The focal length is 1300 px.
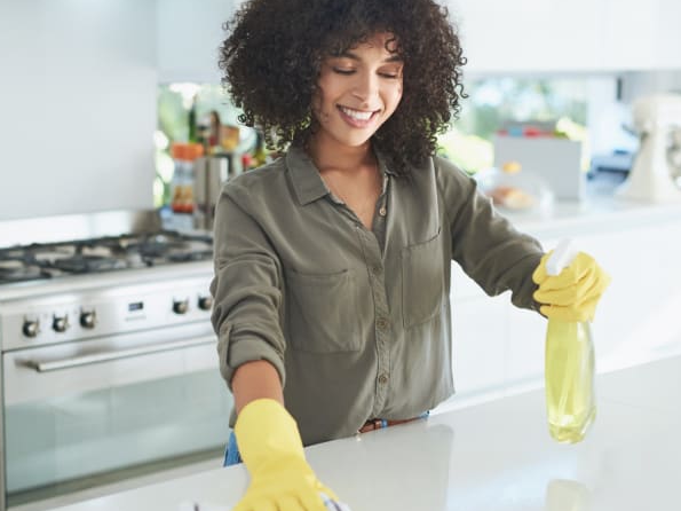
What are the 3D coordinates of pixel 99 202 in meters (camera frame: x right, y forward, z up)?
(-0.67, 3.59, 0.15)

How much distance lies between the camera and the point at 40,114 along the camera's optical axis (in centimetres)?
344

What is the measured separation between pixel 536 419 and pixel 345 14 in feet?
2.04

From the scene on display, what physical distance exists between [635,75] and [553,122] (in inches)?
25.3

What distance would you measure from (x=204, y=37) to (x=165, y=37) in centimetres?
22

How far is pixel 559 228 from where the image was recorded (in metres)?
3.83

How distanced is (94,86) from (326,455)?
6.98ft

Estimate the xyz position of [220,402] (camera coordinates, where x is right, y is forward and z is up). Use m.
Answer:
(-0.29, 3.13, -0.36)

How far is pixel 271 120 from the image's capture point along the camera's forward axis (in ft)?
6.18

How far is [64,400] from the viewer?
2833 mm

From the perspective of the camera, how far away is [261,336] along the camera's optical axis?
1601 millimetres

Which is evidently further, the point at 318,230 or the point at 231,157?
the point at 231,157

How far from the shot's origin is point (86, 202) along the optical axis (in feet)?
11.7

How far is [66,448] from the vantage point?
9.43 ft

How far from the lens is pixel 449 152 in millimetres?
4518

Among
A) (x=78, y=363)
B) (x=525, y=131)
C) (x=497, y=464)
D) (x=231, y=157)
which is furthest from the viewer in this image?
(x=525, y=131)

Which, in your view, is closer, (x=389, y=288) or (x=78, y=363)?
(x=389, y=288)

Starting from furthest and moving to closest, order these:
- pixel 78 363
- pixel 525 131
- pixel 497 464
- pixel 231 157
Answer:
pixel 525 131, pixel 231 157, pixel 78 363, pixel 497 464

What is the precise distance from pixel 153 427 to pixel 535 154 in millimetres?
1867

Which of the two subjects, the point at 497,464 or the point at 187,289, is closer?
the point at 497,464

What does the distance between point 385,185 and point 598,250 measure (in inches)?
86.0

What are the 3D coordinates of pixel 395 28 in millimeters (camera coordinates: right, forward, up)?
(75, 1776, 310)

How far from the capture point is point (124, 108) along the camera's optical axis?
11.9 ft
